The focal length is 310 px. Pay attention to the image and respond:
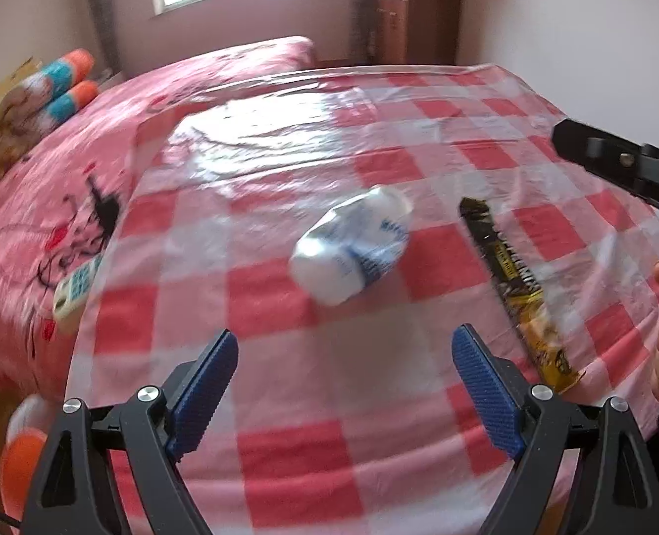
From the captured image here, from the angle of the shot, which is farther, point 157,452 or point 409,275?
point 409,275

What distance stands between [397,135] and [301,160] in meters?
0.108

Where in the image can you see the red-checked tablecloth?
[299,470]

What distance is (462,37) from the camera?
1128 millimetres

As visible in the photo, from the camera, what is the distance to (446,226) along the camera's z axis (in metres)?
0.214

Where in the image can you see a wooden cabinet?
[416,15]

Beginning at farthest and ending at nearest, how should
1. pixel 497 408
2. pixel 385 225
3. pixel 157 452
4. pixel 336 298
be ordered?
pixel 385 225 → pixel 336 298 → pixel 497 408 → pixel 157 452

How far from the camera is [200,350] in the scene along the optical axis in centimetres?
17.0

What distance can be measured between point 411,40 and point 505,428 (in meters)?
1.702

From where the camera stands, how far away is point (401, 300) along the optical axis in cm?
18.1

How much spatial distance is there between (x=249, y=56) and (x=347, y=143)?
1124 millimetres

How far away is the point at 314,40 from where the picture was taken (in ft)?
6.607

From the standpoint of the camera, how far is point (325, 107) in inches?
13.66

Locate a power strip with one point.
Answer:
(76, 290)

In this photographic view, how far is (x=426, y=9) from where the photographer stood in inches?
41.45

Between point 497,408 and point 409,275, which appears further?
point 409,275

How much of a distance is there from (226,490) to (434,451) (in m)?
0.109

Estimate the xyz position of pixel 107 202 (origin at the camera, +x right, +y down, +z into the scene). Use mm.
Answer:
(-275, -75, 295)

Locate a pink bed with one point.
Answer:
[52,164]

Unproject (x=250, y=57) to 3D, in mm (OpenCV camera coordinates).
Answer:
(-336, -852, 997)

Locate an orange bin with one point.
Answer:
(20, 465)

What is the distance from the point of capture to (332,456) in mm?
131
